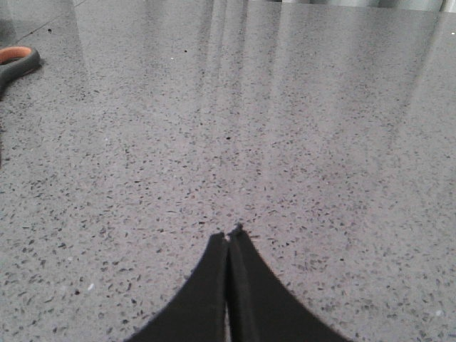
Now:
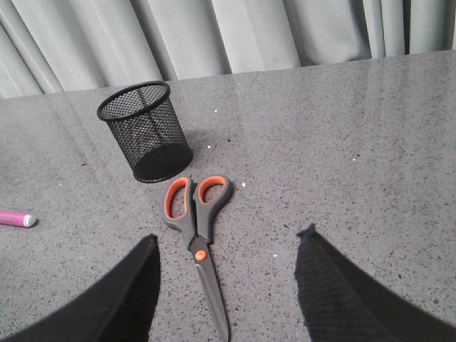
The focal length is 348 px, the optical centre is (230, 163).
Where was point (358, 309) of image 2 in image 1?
on the gripper
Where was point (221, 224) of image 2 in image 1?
[17, 87]
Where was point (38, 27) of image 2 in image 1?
out of view
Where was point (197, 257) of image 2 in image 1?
out of view
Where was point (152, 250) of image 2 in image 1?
on the gripper
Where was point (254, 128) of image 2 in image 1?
[83, 25]
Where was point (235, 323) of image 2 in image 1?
[7, 158]
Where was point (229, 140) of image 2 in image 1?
[49, 30]
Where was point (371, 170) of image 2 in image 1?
[194, 61]
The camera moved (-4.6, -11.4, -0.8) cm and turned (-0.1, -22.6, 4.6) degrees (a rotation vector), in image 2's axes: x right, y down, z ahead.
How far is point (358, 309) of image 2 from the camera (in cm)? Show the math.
In image 1: it moves with the camera, so can't triangulate
Depth by eye: about 7.0 cm
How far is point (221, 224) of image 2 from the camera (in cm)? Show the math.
In image 1: (17, 87)
Lens distortion: small
With the camera's turn undone = (17, 87) rotated by (0.1, 22.6, -4.6) degrees = (171, 107)
Shift in y = 107 - 224 = -117 px
Pixels from centre = 107 - 163 = -56 px
Depth = (focal length * move down - pixels from centre * move ahead) / shift = (348 * (-11.4) - (-56) * (-0.8)) / (-117) = (-3967.2 - 44.8) / (-117) = -4012 / (-117) = 34.3 cm
